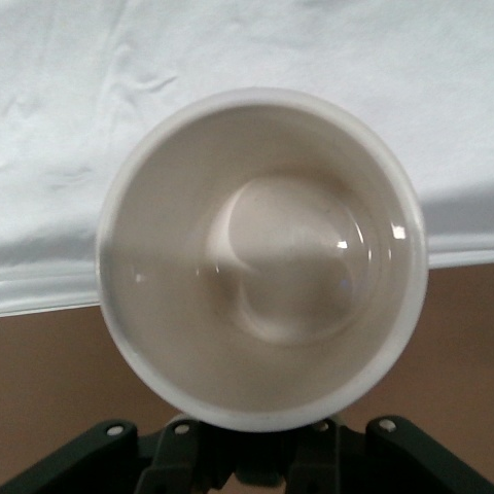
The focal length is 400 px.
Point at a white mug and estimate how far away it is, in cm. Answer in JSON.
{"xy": [260, 247], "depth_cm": 18.1}
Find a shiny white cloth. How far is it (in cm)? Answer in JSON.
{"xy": [489, 95], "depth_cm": 27.6}
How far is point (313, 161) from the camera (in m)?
0.152
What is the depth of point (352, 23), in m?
0.301
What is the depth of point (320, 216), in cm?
17.7
